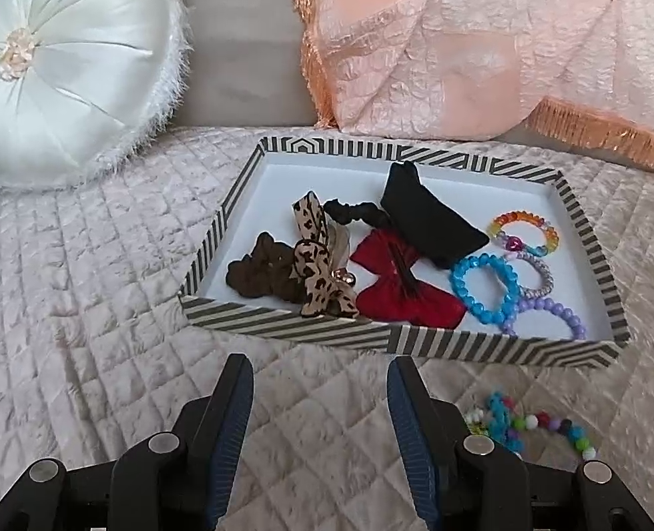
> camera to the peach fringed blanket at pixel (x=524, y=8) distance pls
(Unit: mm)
About 390 mm.
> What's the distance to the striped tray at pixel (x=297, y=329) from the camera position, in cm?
About 27 cm.
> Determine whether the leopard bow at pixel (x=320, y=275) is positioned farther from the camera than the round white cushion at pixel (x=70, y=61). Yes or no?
No.
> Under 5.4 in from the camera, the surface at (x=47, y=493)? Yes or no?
Yes.
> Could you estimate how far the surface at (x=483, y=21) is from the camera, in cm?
About 41 cm.
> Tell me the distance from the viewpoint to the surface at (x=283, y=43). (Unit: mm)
About 491 mm.
